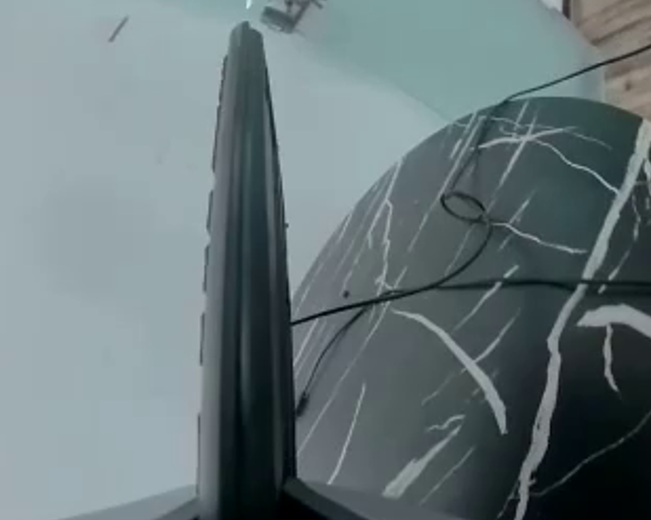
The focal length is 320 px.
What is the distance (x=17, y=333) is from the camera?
21.88 inches

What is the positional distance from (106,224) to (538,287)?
0.799 metres

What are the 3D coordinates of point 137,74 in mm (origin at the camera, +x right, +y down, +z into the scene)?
(-437, -489, 680)

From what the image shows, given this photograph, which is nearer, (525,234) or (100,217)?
(525,234)

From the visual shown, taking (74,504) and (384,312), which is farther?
(74,504)

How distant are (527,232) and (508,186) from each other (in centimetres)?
5.8

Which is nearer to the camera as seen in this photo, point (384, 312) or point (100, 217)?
point (384, 312)

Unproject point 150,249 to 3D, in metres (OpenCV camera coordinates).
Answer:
(-0.406, -0.038, 0.681)

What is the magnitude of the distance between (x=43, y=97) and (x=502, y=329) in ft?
3.371

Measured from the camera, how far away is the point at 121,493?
610 millimetres

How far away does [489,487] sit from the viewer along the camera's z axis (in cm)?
14.2

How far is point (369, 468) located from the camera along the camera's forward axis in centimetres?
23.1

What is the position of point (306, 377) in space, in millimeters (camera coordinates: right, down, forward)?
(-24, 172, 445)

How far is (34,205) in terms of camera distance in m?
0.590

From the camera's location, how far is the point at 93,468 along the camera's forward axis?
0.592 m

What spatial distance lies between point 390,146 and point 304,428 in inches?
29.19

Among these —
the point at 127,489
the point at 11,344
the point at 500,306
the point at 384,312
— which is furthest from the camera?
the point at 127,489

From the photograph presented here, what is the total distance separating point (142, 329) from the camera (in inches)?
26.19

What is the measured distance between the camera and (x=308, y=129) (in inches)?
31.51

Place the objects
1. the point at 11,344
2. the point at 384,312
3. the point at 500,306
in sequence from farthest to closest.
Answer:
the point at 11,344 → the point at 384,312 → the point at 500,306

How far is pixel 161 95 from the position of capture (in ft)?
2.287

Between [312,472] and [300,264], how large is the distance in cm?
53.1

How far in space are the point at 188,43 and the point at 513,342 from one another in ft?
3.040
